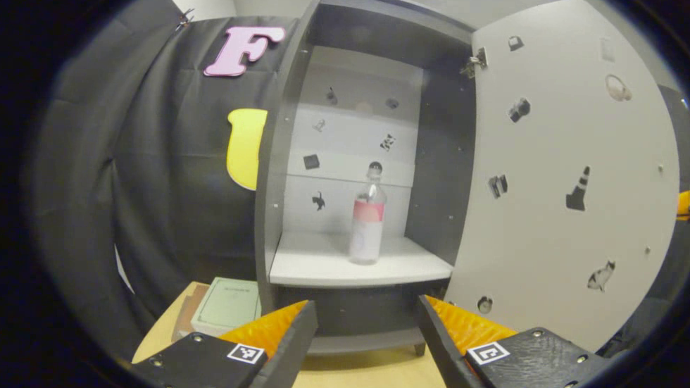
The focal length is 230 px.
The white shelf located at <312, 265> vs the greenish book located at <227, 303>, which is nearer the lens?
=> The white shelf.
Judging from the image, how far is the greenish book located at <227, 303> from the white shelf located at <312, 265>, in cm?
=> Approximately 33.8 centimeters.
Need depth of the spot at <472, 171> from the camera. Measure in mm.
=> Approximately 384 millimeters.
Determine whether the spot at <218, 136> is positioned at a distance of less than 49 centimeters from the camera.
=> No.
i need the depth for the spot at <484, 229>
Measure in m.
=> Approximately 0.328 meters.
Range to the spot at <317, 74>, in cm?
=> Approximately 57.2 centimeters.
